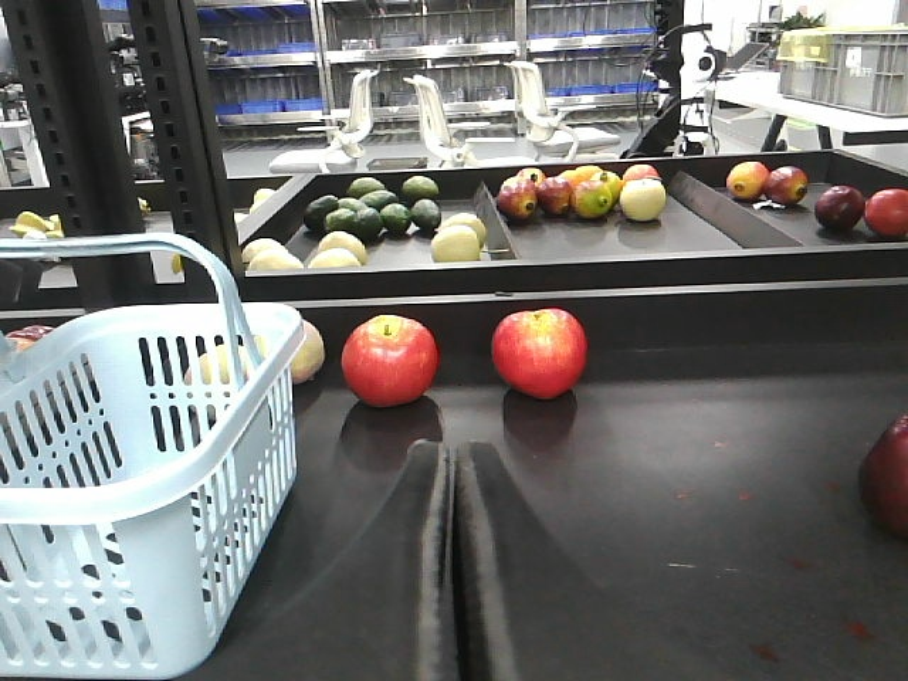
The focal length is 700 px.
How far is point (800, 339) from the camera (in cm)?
80.3
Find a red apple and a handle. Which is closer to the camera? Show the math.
Red apple: at (541, 344), depth ≈ 68.2 cm
Handle: at (23, 248), depth ≈ 41.7 cm
Depths: 41.7 < 68.2
Answer: handle
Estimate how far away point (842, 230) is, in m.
1.178
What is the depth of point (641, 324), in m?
0.803
